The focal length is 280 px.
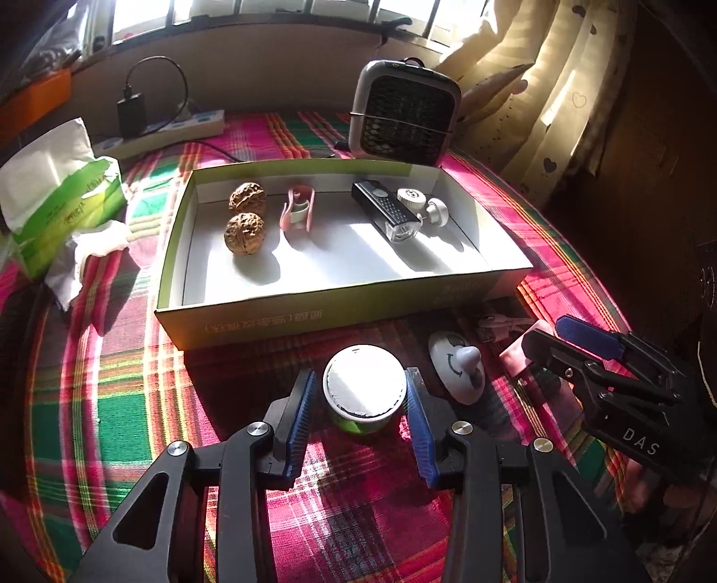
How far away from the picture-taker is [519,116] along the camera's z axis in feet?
1.722

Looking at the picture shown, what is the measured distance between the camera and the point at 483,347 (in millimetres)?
169

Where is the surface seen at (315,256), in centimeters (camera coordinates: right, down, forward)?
(-2.9, -3.3, 18.6)

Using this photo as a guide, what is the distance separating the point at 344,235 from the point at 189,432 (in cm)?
16.8

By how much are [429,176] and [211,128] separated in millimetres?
309

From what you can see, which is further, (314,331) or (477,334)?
(477,334)

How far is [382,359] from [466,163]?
42.3 cm

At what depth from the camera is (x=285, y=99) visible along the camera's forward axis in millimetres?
431

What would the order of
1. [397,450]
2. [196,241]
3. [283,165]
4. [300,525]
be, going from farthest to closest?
[283,165] > [196,241] > [397,450] > [300,525]

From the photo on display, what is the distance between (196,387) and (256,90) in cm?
54.9

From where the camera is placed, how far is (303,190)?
20.7 cm

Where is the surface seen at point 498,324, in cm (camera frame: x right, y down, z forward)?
(9.5, 1.3, 17.0)

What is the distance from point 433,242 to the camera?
223 mm

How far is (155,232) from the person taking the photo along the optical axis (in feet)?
0.571

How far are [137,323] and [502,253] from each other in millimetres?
270

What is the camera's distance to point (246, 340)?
137mm

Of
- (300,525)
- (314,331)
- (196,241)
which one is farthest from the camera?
(196,241)

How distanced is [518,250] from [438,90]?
7.52 inches

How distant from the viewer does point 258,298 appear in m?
0.114

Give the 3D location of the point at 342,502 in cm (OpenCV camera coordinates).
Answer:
(-0.7, 8.9, 10.1)

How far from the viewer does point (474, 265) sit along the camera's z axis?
0.216 meters

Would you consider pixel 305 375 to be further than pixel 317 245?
No

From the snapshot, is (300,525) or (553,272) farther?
(553,272)
